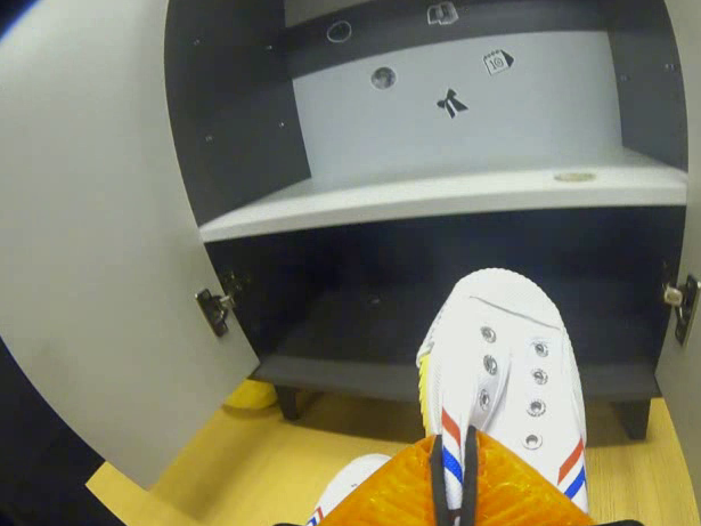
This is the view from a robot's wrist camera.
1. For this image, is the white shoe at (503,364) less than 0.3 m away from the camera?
yes
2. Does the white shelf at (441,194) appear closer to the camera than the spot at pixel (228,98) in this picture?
yes
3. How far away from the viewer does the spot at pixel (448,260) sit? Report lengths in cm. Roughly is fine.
52
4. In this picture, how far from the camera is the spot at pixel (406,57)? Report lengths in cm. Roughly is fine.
45
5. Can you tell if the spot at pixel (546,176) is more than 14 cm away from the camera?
yes
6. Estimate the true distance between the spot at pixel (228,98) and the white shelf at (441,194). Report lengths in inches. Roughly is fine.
14
